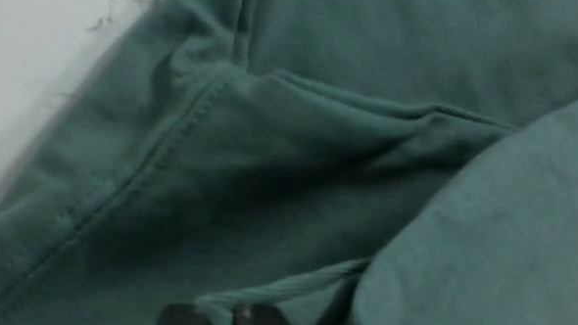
Range to the spot at 559,307?
A. 11.4 cm B. 41.4 cm C. 6.0 cm D. 21.7 cm
D
Determine the distance from the spot at 559,307 to the spot at 319,69.
A. 5.2 cm B. 8.1 cm
B
How far does the camera sit from the spot at 318,240?
A. 2.3 cm B. 9.5 cm C. 4.7 cm D. 19.4 cm
D
Depth of the spot at 319,69 from the viewer?
A. 32.3 cm B. 84.3 cm C. 20.0 cm D. 52.2 cm
C
depth from camera for the spot at 451,129
A. 20.7 cm B. 29.6 cm C. 14.5 cm
A
Which lies at a shorter distance from the camera: the spot at 52,112 or the spot at 418,73?
A. the spot at 418,73 B. the spot at 52,112
B
Report the depth value at the spot at 121,176.
A. 8.1 cm B. 17.0 cm
B
